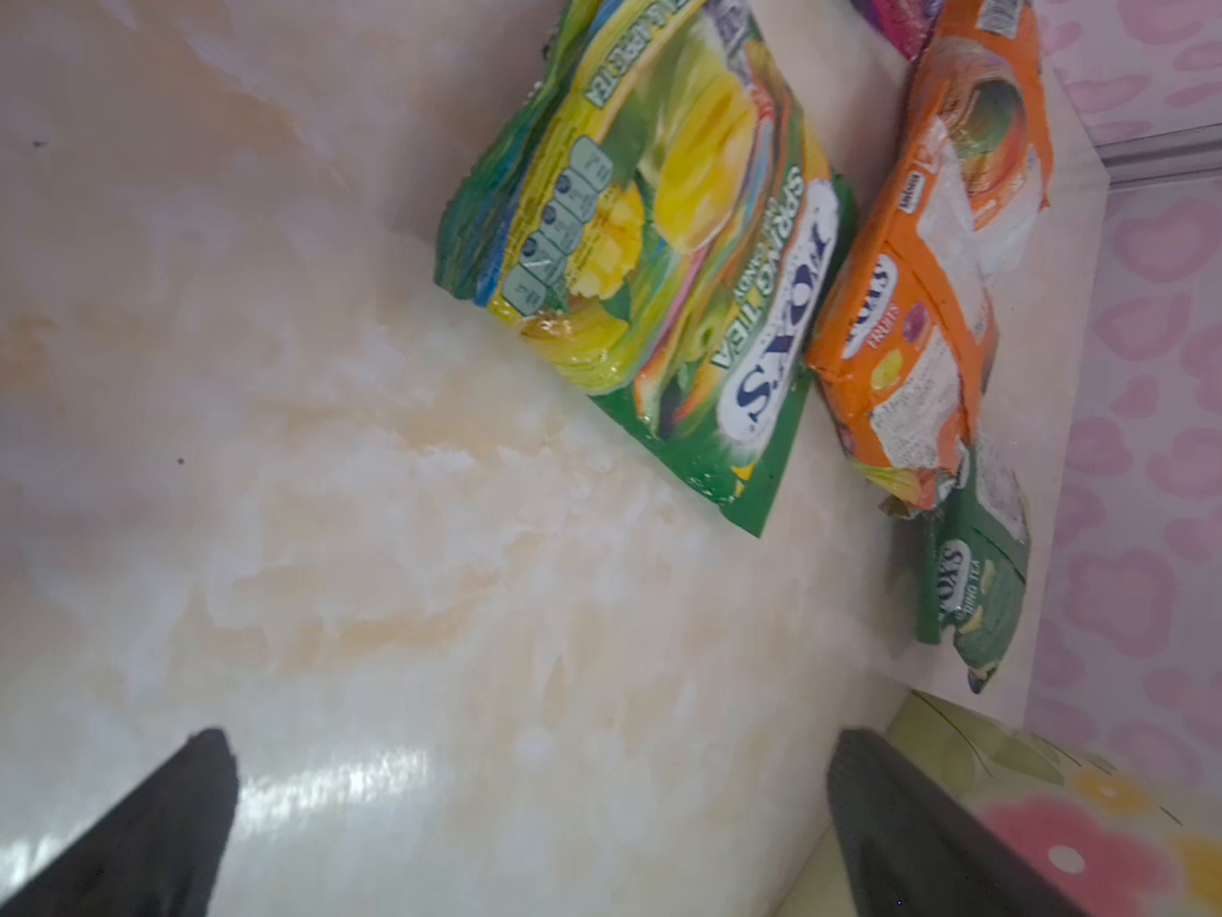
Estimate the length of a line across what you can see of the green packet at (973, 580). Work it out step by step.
Physical span: about 12.1 cm
Edges: (968, 671), (982, 441)
Span in pixels = sqrt((982 - 968)^2 + (671 - 441)^2) = 230 px
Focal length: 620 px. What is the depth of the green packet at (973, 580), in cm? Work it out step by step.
Distance = focal length * physical span / span in pixels = 620 * 12.1 / 230 = 32.6 cm
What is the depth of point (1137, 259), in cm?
58.4
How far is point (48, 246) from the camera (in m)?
0.111
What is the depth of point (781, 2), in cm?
23.8
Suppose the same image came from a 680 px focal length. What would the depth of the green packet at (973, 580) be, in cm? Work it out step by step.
Distance = focal length * physical span / span in pixels = 680 * 12.1 / 230 = 35.8 cm
